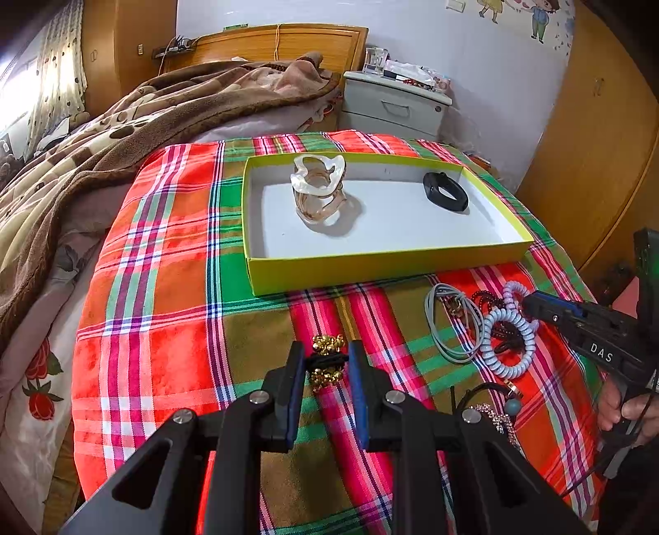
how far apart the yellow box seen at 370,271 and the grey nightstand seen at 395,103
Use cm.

approx 87.9 cm

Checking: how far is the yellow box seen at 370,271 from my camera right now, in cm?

The yellow box seen at 370,271 sits about 16.8 cm away.

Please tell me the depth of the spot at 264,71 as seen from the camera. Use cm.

The spot at 264,71 sits about 76.5 cm away.

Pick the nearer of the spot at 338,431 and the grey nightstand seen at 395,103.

The spot at 338,431 is closest.

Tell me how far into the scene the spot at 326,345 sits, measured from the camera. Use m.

I'd estimate 0.127 m.

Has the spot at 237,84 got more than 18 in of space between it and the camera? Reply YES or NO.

YES.

